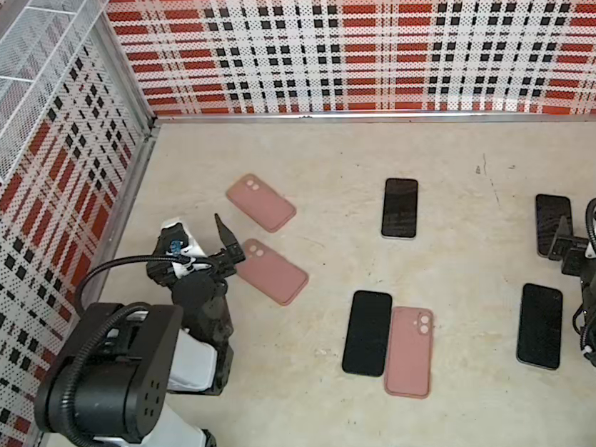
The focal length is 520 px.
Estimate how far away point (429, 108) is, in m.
1.273
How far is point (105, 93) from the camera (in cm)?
111.6
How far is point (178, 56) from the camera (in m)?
1.144
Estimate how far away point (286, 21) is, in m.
1.087
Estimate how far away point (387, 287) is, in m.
0.968
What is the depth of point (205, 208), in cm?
107.5
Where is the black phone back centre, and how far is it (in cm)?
(400, 201), 107.7 cm
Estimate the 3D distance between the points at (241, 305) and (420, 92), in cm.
63.5
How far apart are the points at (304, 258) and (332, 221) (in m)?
0.100
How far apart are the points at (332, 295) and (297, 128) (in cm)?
44.3
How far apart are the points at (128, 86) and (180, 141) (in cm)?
16.2
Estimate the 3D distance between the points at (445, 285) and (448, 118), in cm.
49.2
